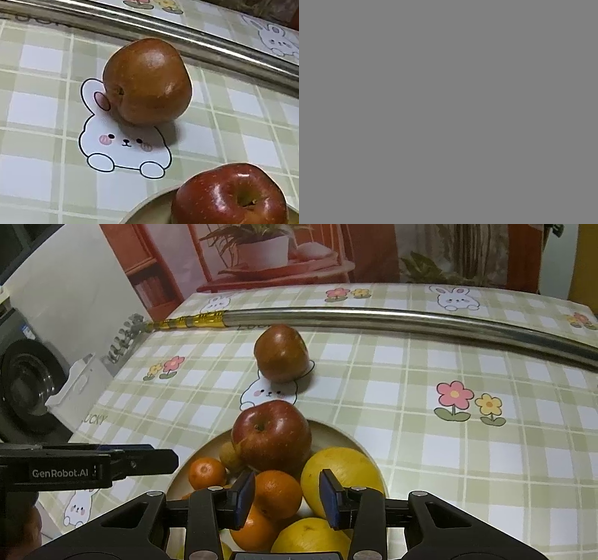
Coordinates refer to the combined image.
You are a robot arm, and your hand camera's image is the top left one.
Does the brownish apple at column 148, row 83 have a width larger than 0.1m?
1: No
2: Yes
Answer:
1
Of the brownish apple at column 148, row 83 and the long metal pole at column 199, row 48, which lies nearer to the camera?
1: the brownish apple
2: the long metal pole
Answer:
1
